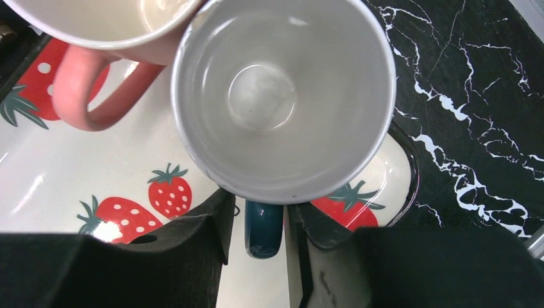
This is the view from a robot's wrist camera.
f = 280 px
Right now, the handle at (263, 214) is 0.023 m from the gripper tips.
